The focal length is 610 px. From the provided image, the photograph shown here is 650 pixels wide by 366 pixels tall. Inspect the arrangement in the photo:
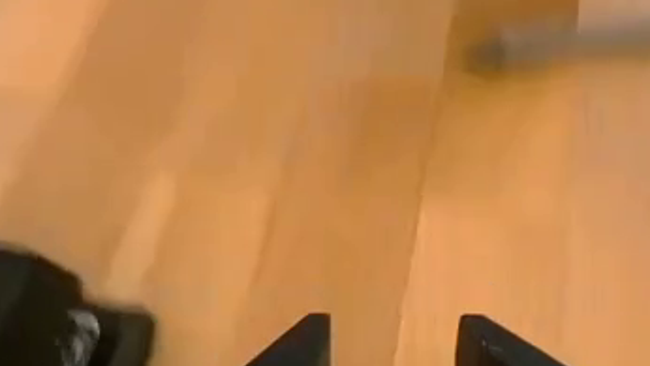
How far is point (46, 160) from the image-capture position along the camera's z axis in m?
0.211

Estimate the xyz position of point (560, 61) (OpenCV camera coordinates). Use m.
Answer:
(0.084, -0.043, 0.218)

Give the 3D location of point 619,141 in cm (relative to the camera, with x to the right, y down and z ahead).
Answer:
(9.7, -1.4, 20.0)

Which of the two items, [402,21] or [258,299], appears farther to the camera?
[402,21]

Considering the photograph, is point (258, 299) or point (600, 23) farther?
point (600, 23)

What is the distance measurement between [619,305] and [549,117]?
0.068 m

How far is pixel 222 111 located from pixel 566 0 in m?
0.134

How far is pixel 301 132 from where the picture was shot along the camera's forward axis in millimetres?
210

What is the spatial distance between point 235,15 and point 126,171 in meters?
0.075

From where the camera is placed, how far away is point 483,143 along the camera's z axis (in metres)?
0.203

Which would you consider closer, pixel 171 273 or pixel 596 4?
pixel 171 273

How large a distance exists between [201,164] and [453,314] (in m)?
0.096

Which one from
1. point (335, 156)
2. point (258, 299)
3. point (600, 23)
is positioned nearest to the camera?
point (258, 299)

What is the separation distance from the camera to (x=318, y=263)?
185 millimetres

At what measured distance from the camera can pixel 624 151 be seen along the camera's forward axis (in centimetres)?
19.8

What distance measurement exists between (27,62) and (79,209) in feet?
0.227

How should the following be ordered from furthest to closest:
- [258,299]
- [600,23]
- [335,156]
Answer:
[600,23]
[335,156]
[258,299]

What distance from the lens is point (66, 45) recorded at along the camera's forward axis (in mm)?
236

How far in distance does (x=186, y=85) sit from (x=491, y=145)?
10.9cm

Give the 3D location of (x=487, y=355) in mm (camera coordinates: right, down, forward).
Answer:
(23, 25, 84)

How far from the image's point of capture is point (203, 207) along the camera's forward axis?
0.198 metres

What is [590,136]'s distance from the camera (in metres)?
0.202

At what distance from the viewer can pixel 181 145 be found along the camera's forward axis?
210mm
